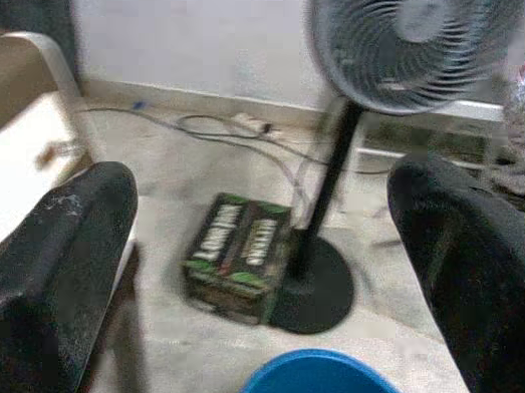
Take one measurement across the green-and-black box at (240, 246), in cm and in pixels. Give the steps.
Physical size ≈ 25.5 cm
Opposite edges: (219, 313), (255, 201)
Apparent size = √((255 - 219)² + (313 - 201)²) = 118 px
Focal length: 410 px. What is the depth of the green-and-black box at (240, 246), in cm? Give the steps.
Distance from the camera = focal length · physical size / apparent size = 410 · 25.5 / 118 = 88.6 cm
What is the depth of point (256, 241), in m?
0.86
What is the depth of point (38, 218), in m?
0.07
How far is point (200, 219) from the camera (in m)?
1.07
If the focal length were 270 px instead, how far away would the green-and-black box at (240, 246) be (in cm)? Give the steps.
Distance from the camera = focal length · physical size / apparent size = 270 · 25.5 / 118 = 58.3 cm
